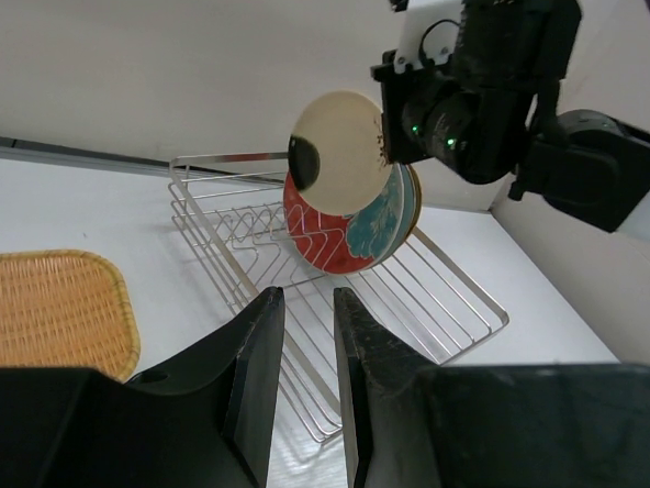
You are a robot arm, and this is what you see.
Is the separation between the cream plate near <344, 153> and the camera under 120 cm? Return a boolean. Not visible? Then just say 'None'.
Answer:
True
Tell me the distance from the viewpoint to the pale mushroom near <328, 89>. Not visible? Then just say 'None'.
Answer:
None
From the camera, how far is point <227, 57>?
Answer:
65.5 cm
